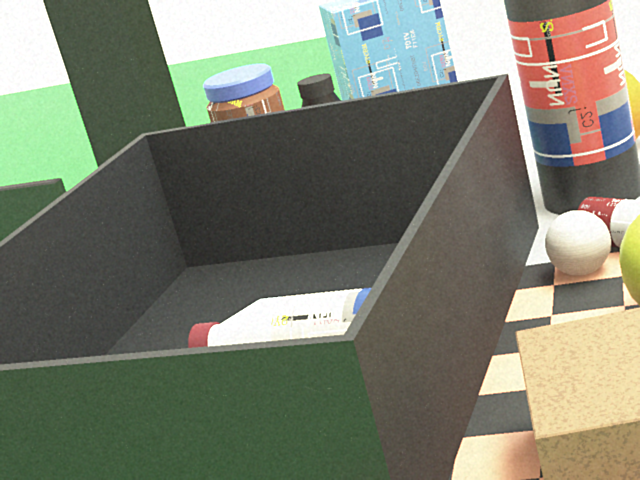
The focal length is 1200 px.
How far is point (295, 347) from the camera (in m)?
0.518
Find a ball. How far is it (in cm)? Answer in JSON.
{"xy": [577, 243], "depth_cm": 77.3}
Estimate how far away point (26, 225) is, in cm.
80.0
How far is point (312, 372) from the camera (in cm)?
52.1
